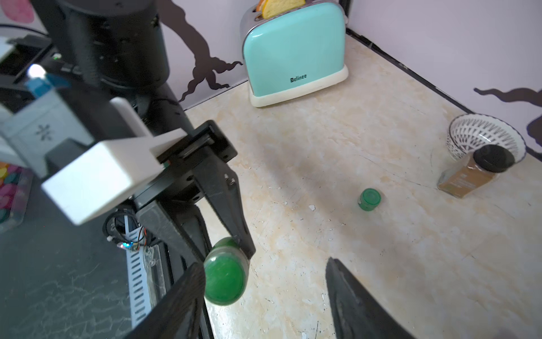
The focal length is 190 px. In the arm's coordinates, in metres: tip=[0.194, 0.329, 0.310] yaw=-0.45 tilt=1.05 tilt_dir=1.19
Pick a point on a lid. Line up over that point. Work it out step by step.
Lid: at (484, 154)
Spot straight below the gripper: (283, 291)
Error right in the image: about 0.330 m
Error up in the image: about 0.169 m
Image right, in the arm's axes = (cos(yaw), sin(yaw)) = (cos(-0.45), sin(-0.45)) = (0.900, -0.435)
Image up, in the arm's axes = (-sin(yaw), cos(yaw)) = (0.435, 0.900)
Move = error right * image right + error up * image up = 0.330 * (0.900, -0.435) + 0.169 * (0.435, 0.900) = (0.371, 0.009) m
Target = tip + move = (0.194, 0.329) + (0.371, 0.009) = (0.565, 0.338) m
Length of the move = sqrt(0.371^2 + 0.009^2) = 0.371 m
Lined up already (within 0.02 m)? 0.371 >= 0.02, so no
